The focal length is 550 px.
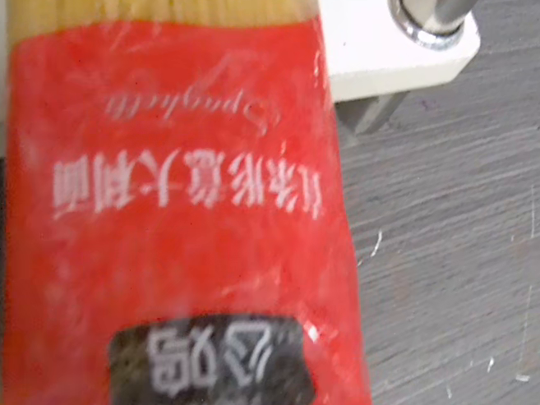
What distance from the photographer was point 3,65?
0.163 metres

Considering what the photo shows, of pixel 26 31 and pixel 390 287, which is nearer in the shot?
pixel 26 31

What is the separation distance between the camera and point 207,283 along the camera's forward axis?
11.1cm

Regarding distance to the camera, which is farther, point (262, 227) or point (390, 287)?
point (390, 287)

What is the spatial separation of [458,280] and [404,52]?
4.03 inches

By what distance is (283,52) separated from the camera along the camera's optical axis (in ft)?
0.474

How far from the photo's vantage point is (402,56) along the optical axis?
0.654 ft

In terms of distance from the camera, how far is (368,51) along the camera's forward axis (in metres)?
0.196

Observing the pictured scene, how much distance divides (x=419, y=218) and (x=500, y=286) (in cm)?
5.0

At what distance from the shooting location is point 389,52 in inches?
7.81

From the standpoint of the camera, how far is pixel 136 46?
0.132 metres

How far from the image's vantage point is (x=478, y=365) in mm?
232

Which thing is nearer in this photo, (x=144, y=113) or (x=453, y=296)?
(x=144, y=113)

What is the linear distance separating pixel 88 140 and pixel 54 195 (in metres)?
0.013

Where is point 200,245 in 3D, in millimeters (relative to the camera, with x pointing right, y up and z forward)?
(-13, -9, 115)

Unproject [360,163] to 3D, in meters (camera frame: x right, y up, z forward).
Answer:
(0.043, 0.016, 0.256)

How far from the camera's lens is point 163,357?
0.104m

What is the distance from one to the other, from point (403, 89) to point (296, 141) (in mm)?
92

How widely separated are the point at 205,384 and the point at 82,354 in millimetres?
24

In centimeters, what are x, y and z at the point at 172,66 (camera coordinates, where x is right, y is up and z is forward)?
(-2.1, 2.7, 13.2)

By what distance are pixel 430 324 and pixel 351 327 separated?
122 millimetres
